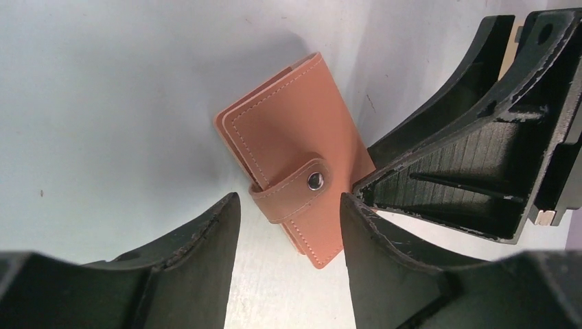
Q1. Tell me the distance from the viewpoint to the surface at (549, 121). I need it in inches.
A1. 4.8

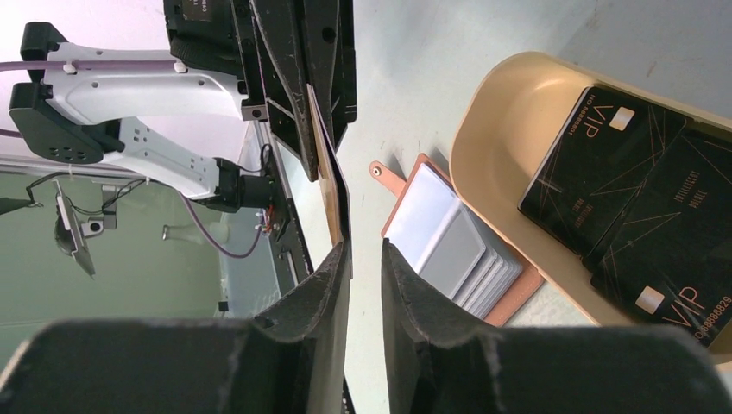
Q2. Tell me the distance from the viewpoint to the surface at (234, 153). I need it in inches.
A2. 39.7

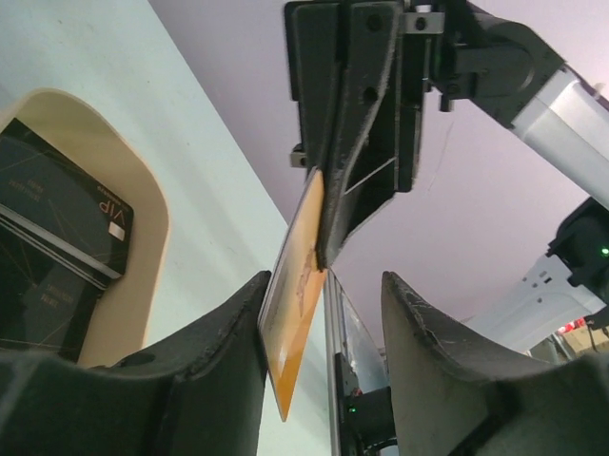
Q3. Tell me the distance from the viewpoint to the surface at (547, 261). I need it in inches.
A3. 16.2

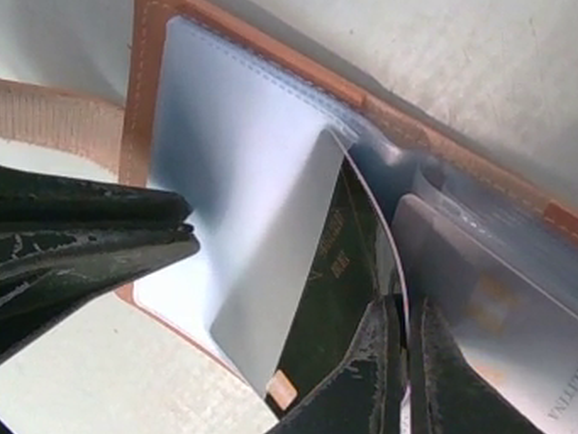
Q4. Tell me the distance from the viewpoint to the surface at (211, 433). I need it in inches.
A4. 9.8

